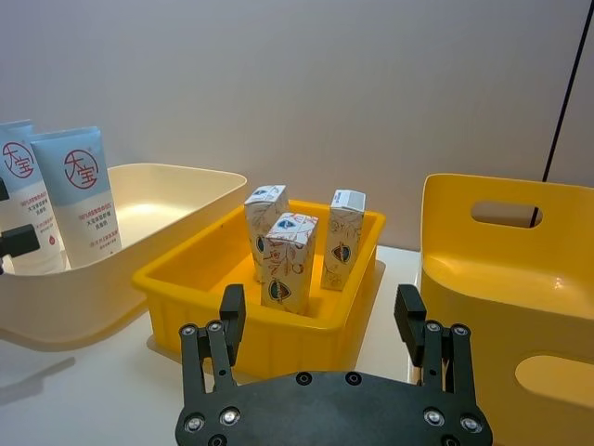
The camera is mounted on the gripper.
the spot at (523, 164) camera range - 43.4 centimeters
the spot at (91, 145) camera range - 36.3 centimeters
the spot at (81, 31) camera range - 59.2 centimeters
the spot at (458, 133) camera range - 44.8 centimeters
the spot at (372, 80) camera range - 46.1 centimeters
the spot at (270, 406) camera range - 11.1 centimeters
